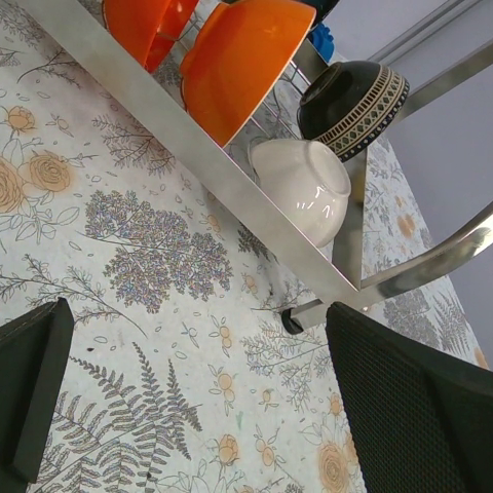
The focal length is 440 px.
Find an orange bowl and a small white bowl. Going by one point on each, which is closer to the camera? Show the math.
Orange bowl: pixel (255, 30), depth ≈ 27.3 cm
Small white bowl: pixel (297, 164), depth ≈ 33.3 cm
Compare the depths: 27.3 < 33.3
Answer: orange bowl
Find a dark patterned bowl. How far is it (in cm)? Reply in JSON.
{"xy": [351, 102], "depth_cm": 39.2}
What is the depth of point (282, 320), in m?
0.38
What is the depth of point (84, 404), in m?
0.24
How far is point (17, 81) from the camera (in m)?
0.29
